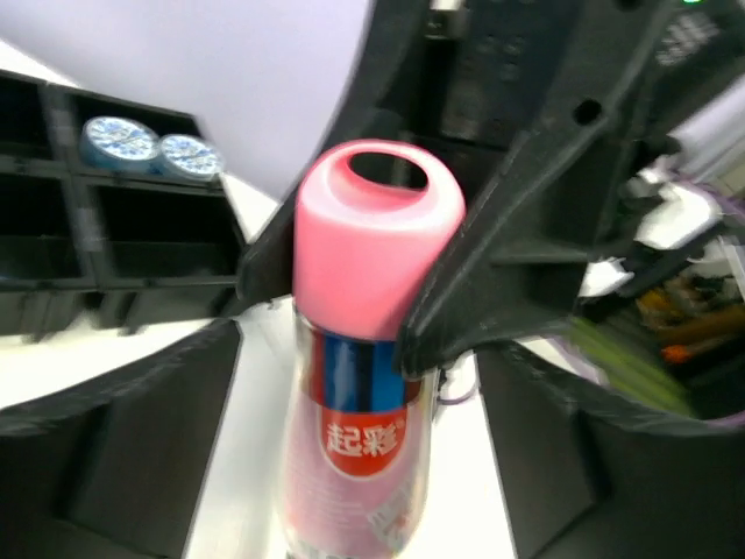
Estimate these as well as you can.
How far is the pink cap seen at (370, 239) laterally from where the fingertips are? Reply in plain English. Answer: 0.6cm to the right, approximately.
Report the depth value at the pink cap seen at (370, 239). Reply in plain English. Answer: Somewhere near 10.0cm.
